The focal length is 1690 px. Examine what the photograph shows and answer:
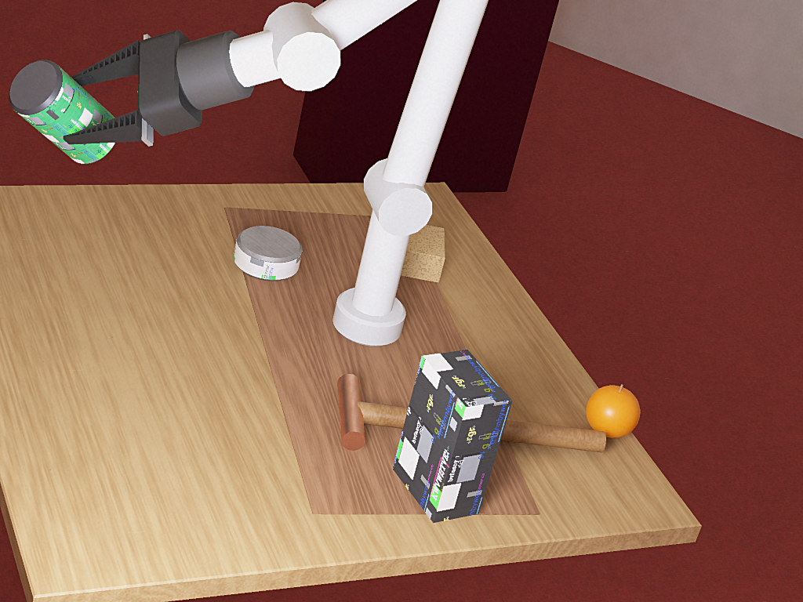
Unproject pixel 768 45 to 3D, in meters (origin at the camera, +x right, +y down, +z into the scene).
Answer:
(0.999, -0.696, 4.596)

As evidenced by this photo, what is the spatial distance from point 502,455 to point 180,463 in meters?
0.38

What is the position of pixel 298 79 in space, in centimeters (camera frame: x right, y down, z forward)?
(-10.5, -22.6, 172.1)

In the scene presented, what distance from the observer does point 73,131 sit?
5.937ft

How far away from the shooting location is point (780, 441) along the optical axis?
3.37m

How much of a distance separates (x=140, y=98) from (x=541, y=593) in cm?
137.9

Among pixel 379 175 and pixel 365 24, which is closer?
pixel 365 24

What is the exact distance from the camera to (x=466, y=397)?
1743 mm

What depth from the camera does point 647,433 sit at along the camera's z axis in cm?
329.8

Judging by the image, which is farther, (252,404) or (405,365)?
(405,365)

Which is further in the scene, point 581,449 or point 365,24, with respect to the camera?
point 581,449

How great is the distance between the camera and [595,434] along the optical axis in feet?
6.46

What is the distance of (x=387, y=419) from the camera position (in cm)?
192.2

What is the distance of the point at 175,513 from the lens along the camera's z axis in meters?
1.74

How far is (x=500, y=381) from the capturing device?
2069mm

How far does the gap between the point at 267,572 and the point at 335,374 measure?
1.199ft

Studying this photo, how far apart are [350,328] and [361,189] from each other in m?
0.40

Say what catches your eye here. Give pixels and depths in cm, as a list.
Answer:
- can (267, 253): 213.6 cm
